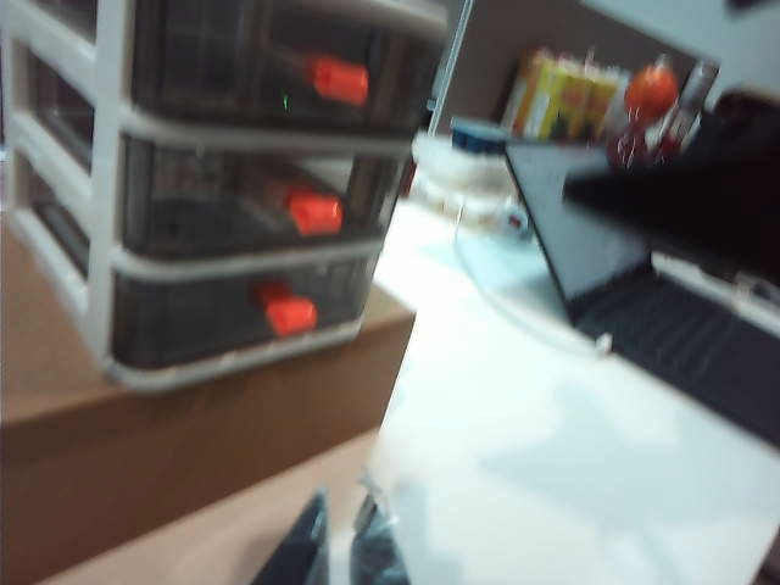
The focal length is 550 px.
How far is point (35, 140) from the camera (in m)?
0.258
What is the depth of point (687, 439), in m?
0.475
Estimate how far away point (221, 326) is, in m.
0.244
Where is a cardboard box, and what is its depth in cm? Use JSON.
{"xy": [106, 463], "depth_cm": 23.2}
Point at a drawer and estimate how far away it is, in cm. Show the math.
Position in the image: (196, 204)
Edges: (258, 250), (264, 154)
Apparent size = sqrt((264 - 258)^2 + (250 - 154)^2) = 96 px
Real size: about 4.1 cm
Depth = focal length * real size / apparent size = 550 * 4.1 / 96 = 23.5 cm
